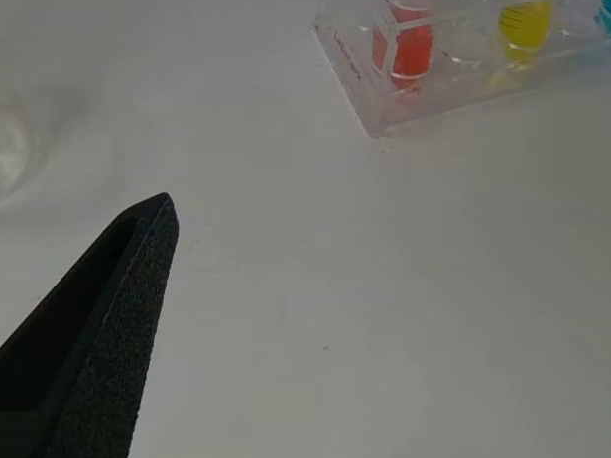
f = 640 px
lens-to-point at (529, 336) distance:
11.9 in
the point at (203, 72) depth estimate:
14.6 in
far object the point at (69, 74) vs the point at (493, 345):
the point at (69, 74)
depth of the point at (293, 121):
14.1 in
